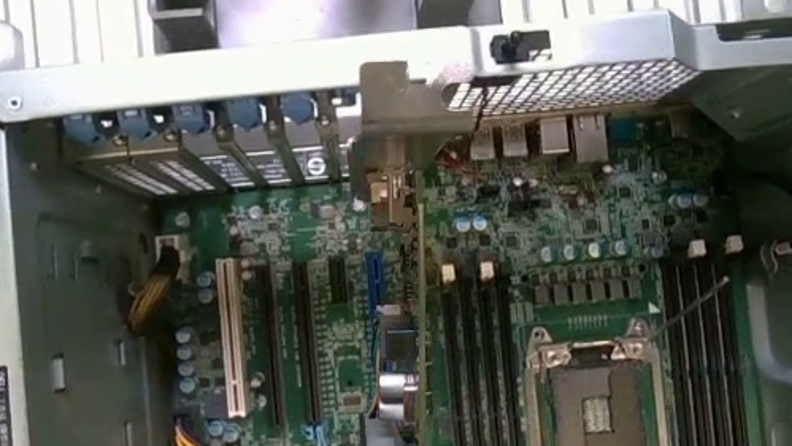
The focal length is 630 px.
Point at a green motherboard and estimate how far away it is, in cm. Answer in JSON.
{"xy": [549, 253], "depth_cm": 34.1}
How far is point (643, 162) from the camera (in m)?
0.35
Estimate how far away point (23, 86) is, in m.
0.20
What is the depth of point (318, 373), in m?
0.35
